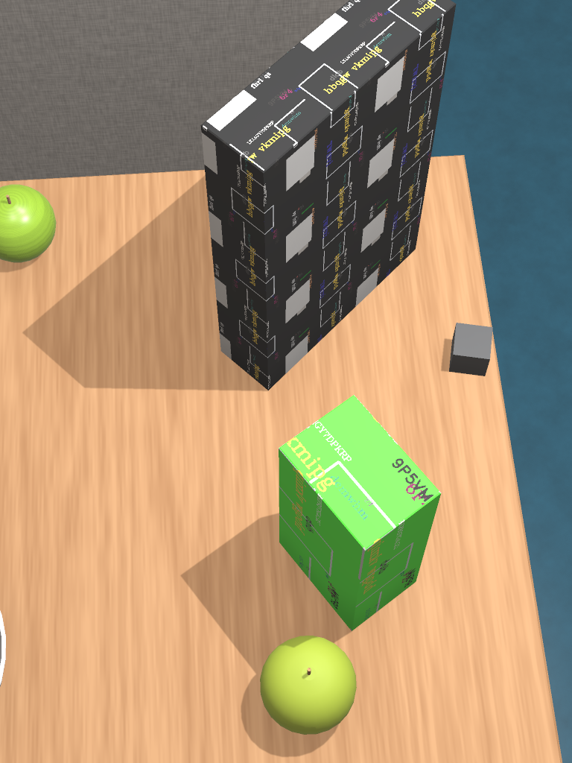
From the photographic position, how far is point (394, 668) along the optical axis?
0.970 m

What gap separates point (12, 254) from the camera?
1.092 meters

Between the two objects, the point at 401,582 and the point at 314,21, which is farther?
the point at 314,21

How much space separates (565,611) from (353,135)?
1.260 meters

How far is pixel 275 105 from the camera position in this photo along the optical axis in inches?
32.59

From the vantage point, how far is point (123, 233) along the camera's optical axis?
3.744 feet

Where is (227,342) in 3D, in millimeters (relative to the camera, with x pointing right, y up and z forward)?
(-47, 32, 1062)

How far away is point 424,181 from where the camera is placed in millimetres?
1040

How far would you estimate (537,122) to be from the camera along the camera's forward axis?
2.377 metres

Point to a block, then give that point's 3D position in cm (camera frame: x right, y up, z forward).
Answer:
[471,349], at (14.9, 2.6, 105.7)

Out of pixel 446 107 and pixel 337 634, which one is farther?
pixel 446 107

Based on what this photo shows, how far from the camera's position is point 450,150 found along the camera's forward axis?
7.704ft

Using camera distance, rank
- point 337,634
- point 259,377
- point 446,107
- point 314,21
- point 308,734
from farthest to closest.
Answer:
point 446,107, point 314,21, point 259,377, point 337,634, point 308,734

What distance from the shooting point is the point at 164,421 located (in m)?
1.060

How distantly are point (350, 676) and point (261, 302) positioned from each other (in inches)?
10.73

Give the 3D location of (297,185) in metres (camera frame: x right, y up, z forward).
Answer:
(0.008, 0.127, 0.857)

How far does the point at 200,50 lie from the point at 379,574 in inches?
33.82

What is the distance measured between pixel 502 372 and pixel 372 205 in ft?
3.951
